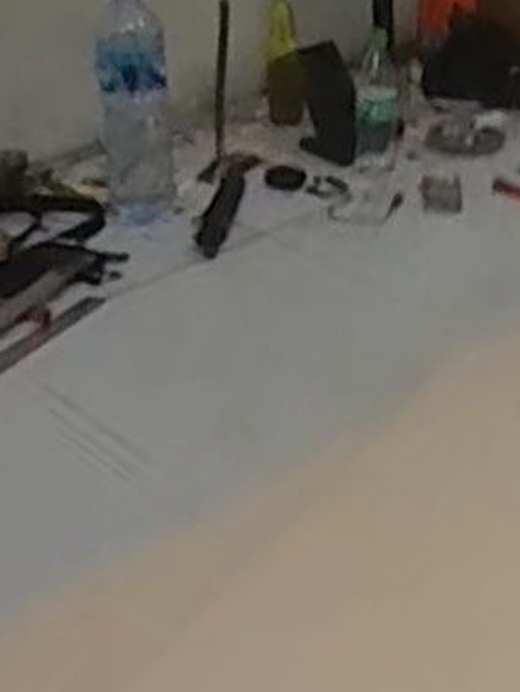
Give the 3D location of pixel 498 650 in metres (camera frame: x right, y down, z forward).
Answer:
(0.158, 0.200, 0.821)

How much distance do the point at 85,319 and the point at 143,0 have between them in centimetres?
40.8

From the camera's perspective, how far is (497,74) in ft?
6.41

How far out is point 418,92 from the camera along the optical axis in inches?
75.87

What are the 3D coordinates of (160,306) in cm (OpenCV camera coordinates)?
(-11.1, -4.5, 137.2)

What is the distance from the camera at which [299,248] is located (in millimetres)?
1491

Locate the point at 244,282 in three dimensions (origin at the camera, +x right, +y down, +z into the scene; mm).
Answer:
(-18, -74, 1422)

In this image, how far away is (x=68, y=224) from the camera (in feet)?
5.13

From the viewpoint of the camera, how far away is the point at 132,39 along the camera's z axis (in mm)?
1460

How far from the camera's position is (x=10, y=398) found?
1243 mm

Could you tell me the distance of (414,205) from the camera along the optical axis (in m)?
1.58

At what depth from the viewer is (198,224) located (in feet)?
5.02

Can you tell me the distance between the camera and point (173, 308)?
1369mm

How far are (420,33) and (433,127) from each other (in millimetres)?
375

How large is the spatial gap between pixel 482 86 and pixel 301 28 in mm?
318

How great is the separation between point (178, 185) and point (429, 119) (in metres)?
0.43

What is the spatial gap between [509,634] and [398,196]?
0.86 metres

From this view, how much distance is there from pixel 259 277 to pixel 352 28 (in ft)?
2.08
